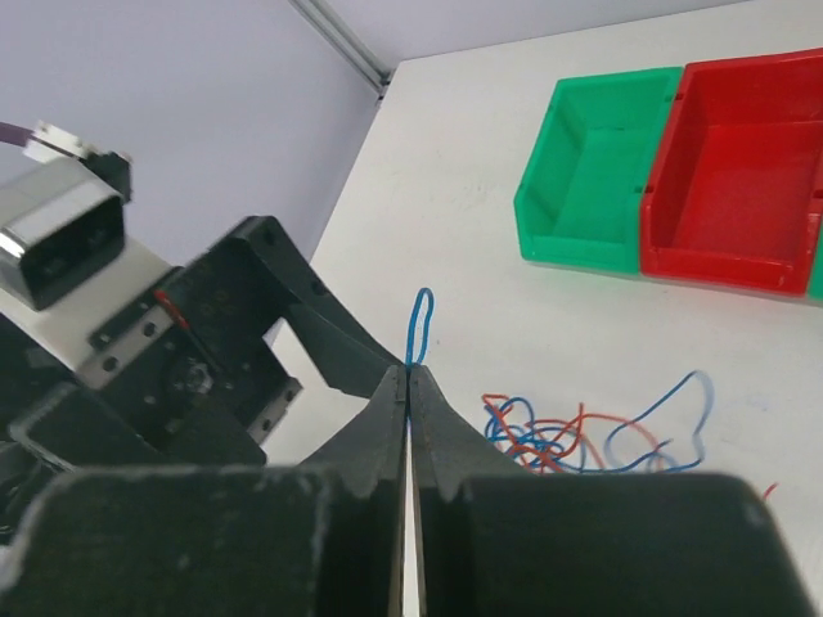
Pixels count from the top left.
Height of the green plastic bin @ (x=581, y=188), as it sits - 7.8 cm
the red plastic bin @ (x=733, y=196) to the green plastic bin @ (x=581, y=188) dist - 14.5 cm
